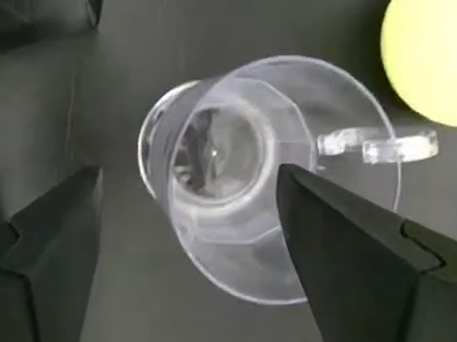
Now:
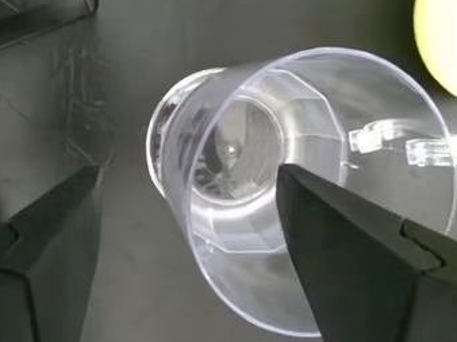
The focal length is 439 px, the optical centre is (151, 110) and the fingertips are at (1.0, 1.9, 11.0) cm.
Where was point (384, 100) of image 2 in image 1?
[343, 109]
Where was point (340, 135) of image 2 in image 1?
[309, 140]
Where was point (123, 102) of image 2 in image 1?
[119, 108]
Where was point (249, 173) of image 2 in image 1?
[231, 175]
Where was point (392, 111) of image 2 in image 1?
[350, 119]
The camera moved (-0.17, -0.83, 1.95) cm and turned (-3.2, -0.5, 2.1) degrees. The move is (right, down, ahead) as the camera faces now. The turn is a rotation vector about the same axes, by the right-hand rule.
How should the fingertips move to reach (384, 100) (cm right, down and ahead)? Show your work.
Same point in image 1: (343, 109)
Lens distortion: small
With the camera's turn undone = (343, 109) rotated by (3.2, 0.5, -2.1) degrees = (347, 77)
Disparity in x = 347 - 384 = -37 px
Pixels from centre = 347 - 151 = 196 px
Depth = (focal length * move right - pixels from centre * move ahead) / disparity = (439 * (-0.17) - 196 * 1.95) / (-37) = (-74.63 - 382.2) / (-37) = -456.83 / (-37) = 12.3 cm
Right of the camera = (x - centre x) * depth / focal length = (384 - 151) * 12.3 / 439 = 6.5 cm
Down from the camera = (y - centre y) * depth / focal length = (100 - 110) * 12.3 / 439 = -0.3 cm
Offset = (right, down, depth) - fingertips = (6.5, -0.3, 12.3) - (1.0, 1.9, 11.0) = (5.5, -2.2, 1.3) cm
Between the fingers? no
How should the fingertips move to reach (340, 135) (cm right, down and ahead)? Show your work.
Same point in image 1: (309, 140)
Lens distortion: small
With the camera's turn undone = (309, 140) rotated by (3.2, 0.5, -2.1) degrees = (314, 110)
Disparity in x = 314 - 340 = -26 px
Pixels from centre = 314 - 151 = 163 px
Depth = (focal length * move right - pixels from centre * move ahead) / disparity = (439 * (-0.17) - 163 * 1.95) / (-26) = (-74.63 - 317.85) / (-26) = -392.48 / (-26) = 15.1 cm
Right of the camera = (x - centre x) * depth / focal length = (340 - 151) * 15.1 / 439 = 6.5 cm
Down from the camera = (y - centre y) * depth / focal length = (135 - 110) * 15.1 / 439 = 0.9 cm
Offset = (right, down, depth) - fingertips = (6.5, 0.9, 15.1) - (1.0, 1.9, 11.0) = (5.5, -1.0, 4.1) cm
Between the fingers? no
